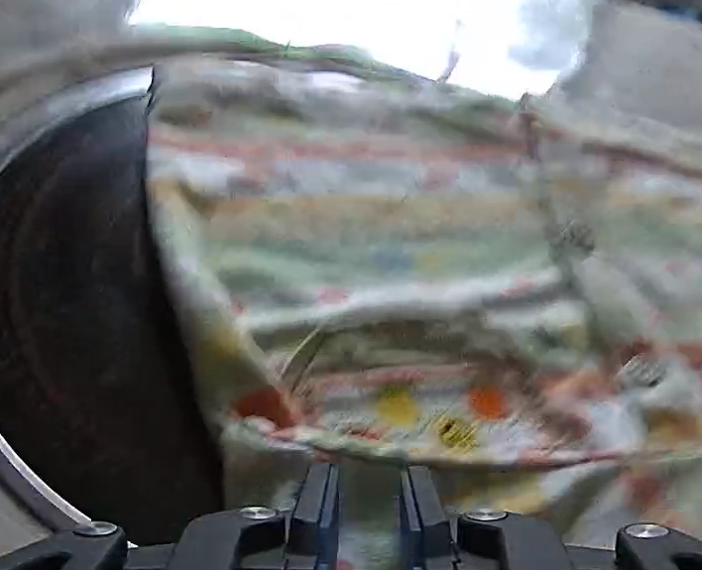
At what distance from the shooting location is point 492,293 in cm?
25.1

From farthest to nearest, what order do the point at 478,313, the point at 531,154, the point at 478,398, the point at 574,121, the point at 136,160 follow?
the point at 574,121 → the point at 531,154 → the point at 136,160 → the point at 478,313 → the point at 478,398

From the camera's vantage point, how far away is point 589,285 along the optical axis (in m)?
0.264

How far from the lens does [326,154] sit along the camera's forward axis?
0.954 feet

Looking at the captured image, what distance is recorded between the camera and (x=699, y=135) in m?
0.398

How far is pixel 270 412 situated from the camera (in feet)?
0.614

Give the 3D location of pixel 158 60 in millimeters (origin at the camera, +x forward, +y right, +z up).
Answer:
(316, -87, 101)

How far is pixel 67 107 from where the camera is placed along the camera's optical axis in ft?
0.908

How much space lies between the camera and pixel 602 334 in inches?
9.66

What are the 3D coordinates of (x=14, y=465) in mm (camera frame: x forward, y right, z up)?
(168, -85, -45)

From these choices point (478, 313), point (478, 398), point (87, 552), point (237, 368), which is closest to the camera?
point (87, 552)

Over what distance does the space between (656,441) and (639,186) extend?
15.7cm

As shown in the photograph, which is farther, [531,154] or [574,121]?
[574,121]

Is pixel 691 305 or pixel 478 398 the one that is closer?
pixel 478 398

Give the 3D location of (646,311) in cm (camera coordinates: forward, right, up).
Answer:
(26.1, 11.0, -1.0)

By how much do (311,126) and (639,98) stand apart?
22.8 cm

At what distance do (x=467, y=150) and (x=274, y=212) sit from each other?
0.342ft

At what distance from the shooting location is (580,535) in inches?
6.95

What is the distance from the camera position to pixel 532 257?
0.272 metres

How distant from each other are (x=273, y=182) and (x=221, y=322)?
8.3 centimetres

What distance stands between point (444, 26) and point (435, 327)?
254mm

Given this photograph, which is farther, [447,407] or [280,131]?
[280,131]

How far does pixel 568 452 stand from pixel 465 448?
0.031 meters
